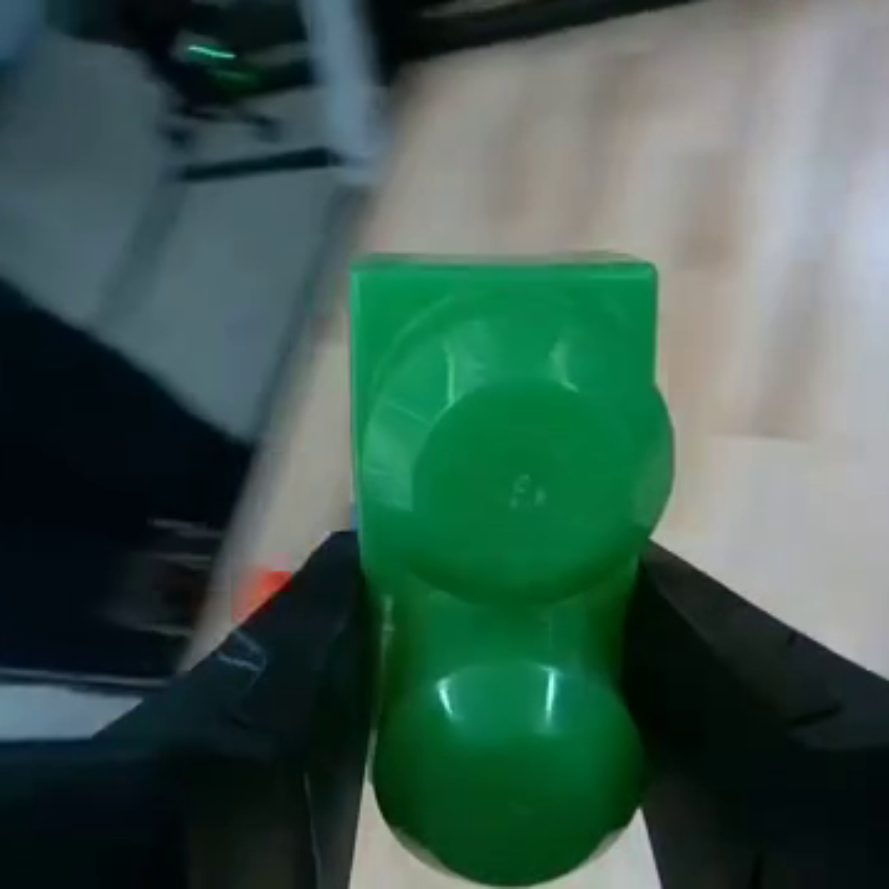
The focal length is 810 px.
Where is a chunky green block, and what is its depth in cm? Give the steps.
Position in the image: (510, 413)
Edge pixels: (365, 573), (634, 568)
Span in pixels = √((634 - 365)² + (573 - 568)²) = 269 px
Physical span ≈ 2.6 cm
Depth = focal length × physical span / span in pixels = 810 × 2.6 / 269 = 7.8 cm
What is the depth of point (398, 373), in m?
0.076
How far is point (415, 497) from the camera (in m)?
0.074
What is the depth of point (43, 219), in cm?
260.5
